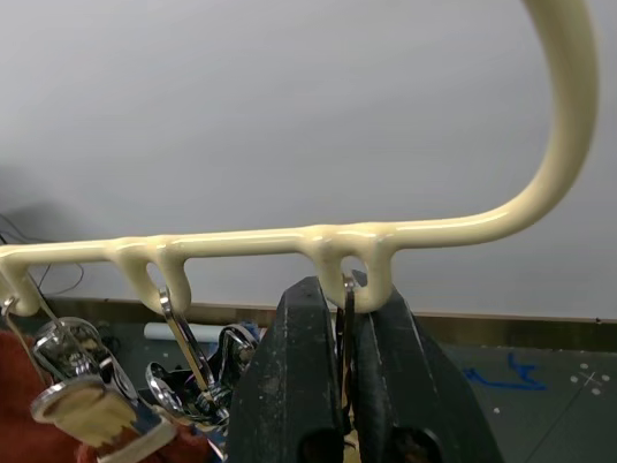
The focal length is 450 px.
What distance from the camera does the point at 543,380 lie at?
3.168ft

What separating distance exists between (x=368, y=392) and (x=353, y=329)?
0.54 inches

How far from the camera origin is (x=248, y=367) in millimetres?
69

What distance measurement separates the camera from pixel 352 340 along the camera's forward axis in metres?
0.080

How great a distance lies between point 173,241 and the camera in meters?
0.090

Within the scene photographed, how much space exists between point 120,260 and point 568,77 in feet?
0.287

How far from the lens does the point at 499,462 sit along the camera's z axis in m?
0.059

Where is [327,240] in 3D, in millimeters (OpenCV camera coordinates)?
(3, 2, 81)

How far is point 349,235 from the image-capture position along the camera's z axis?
0.262 feet

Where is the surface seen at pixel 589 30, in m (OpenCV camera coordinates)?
(0.041, -0.029, 0.067)

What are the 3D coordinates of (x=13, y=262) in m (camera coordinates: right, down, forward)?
(-0.068, 0.007, 0.101)

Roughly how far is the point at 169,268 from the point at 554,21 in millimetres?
77

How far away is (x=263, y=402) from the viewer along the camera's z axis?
0.205 feet

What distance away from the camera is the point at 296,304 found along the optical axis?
80 mm

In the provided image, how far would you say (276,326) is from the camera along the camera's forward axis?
7.6 centimetres

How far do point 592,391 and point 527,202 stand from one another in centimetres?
107.8

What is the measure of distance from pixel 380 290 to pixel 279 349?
21mm
